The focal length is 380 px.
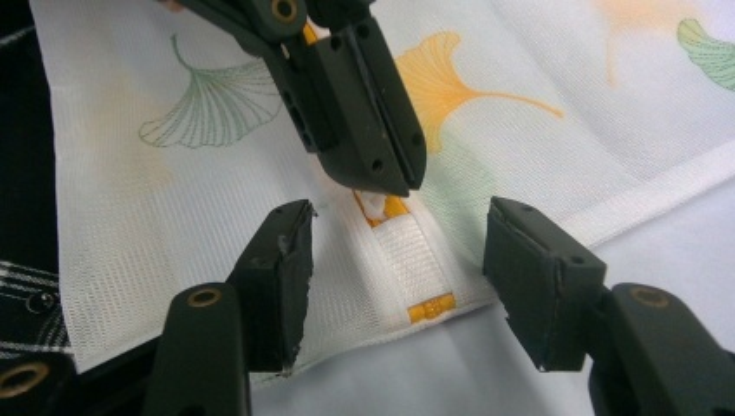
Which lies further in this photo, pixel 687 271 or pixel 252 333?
pixel 687 271

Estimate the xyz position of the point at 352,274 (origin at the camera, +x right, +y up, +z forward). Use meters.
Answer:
(-0.003, -0.016, 0.092)

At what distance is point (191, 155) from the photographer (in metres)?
0.13

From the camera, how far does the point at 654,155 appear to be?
0.397ft

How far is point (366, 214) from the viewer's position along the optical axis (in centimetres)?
9.8

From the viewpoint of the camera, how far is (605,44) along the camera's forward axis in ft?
0.46

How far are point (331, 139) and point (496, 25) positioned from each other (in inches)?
3.82

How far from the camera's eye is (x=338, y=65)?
8.1cm

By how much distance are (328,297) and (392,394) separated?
0.03 meters

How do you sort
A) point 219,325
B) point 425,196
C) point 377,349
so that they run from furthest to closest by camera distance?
1. point 425,196
2. point 377,349
3. point 219,325

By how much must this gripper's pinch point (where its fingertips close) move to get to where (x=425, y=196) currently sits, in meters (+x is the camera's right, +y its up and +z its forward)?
(0.009, 0.010, 0.003)

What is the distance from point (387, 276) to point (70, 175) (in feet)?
0.33

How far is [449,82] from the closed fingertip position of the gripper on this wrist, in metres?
0.06

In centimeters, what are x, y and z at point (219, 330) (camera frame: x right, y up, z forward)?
(-2.1, -1.8, 5.5)

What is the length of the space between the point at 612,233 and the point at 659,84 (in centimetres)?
6.3

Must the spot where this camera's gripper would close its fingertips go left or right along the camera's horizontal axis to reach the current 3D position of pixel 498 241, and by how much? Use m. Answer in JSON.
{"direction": "right", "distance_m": 0.021}

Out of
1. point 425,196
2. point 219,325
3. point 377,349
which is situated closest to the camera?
point 219,325

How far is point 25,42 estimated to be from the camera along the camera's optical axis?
0.15 metres

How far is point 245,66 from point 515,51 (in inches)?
3.93

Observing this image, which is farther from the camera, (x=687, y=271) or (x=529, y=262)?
(x=687, y=271)

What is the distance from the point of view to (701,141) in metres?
0.12

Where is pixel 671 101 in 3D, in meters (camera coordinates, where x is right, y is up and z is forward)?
(0.105, 0.037, 0.129)

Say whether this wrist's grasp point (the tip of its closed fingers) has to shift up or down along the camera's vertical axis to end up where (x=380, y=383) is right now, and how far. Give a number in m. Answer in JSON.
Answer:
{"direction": "down", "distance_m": 0.039}

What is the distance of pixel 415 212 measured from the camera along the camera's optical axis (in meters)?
0.11

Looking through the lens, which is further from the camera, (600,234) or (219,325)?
(600,234)

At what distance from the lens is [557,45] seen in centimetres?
13.9

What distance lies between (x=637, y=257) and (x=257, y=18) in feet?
0.39
